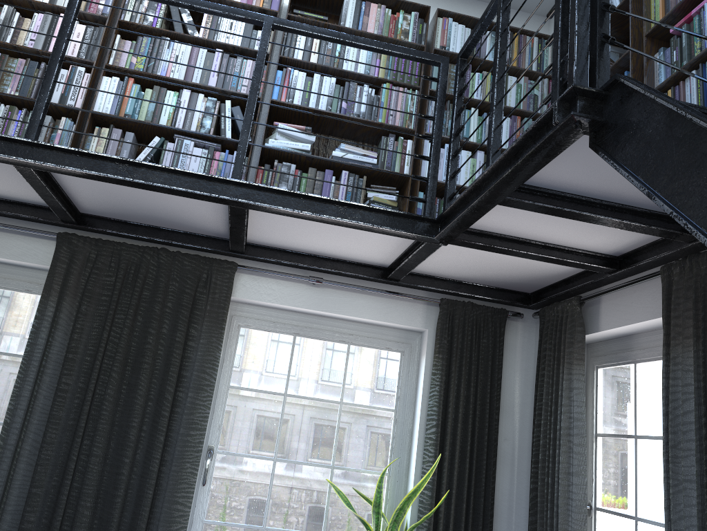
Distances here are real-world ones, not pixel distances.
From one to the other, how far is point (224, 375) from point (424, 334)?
3.82ft

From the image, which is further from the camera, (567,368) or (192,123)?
(192,123)

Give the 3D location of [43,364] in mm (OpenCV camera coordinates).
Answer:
(-1513, 603, 2982)

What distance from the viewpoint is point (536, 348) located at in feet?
11.8

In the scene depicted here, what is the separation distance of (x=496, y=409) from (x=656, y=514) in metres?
0.97

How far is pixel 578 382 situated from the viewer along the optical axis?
9.65 ft

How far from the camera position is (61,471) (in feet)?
9.56

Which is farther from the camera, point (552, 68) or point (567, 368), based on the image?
point (567, 368)

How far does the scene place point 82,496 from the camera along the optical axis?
2.85m

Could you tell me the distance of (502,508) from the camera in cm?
332

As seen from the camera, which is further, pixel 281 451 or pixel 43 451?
pixel 281 451

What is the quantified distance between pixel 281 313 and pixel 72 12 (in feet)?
6.03

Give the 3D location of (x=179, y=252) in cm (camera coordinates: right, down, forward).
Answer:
(-93, 6, 328)

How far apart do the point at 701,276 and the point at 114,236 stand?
2797mm

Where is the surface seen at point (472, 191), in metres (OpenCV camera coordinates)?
(0.45, -0.19, 2.31)

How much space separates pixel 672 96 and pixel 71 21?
246 centimetres

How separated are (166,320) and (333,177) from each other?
1.17 metres

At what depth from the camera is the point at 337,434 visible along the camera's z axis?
339 cm

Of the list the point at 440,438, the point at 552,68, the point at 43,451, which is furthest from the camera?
the point at 440,438

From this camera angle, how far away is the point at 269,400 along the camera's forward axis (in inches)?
134

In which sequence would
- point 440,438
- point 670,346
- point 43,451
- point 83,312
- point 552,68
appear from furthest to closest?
point 440,438, point 83,312, point 43,451, point 670,346, point 552,68

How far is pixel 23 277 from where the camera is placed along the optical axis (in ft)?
10.9

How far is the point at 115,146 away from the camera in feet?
10.5
